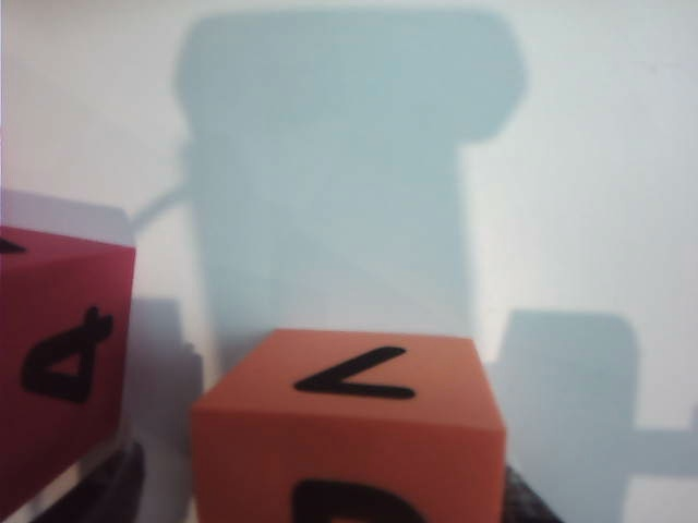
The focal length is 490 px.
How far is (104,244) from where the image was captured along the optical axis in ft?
0.418

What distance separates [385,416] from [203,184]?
0.268 feet

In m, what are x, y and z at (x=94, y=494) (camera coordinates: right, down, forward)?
(-0.041, 0.037, 0.079)

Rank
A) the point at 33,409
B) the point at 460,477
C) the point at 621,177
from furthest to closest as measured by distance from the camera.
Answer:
the point at 621,177 > the point at 33,409 > the point at 460,477

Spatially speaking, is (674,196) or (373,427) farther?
(674,196)

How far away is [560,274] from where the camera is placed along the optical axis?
123mm

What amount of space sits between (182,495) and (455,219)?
105 millimetres

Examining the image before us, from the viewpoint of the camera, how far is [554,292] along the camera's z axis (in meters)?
0.123

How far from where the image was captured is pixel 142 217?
13.0cm

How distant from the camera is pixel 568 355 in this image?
0.125 metres

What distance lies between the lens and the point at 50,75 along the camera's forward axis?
0.127 m

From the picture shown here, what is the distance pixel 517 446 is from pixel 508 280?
0.142ft

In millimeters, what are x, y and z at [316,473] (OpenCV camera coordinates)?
(-6, 32, 74)

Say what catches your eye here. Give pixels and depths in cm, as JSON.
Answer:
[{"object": "orange block", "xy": [349, 426], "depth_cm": 7.2}]

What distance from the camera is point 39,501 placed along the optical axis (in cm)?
13.9

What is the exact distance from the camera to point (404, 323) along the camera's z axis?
0.418 feet

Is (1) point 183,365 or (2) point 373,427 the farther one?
(1) point 183,365

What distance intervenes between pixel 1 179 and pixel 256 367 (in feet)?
0.306
